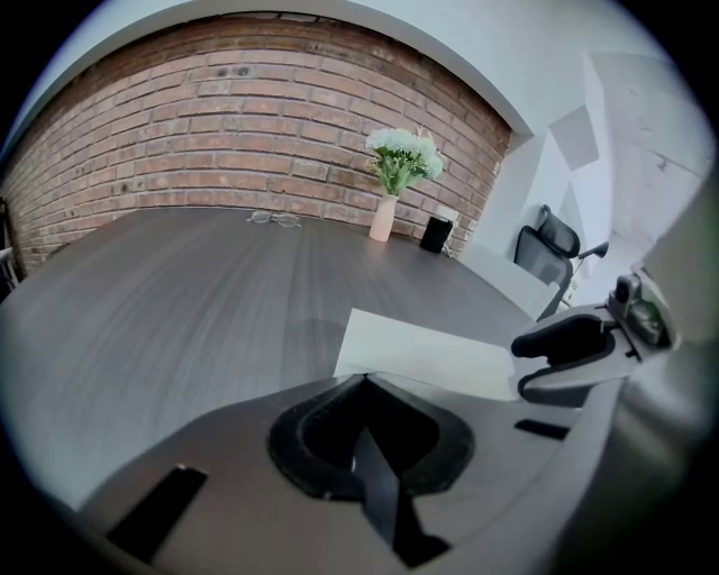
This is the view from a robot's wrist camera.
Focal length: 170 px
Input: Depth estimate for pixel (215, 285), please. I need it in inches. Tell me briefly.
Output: Its depth is about 6.2 inches.
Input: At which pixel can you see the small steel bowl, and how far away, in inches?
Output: I can't see the small steel bowl here.
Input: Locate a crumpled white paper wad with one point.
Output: I can't answer that: there isn't a crumpled white paper wad in the photo.
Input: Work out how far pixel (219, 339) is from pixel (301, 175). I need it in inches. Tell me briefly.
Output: Around 20.3 inches.
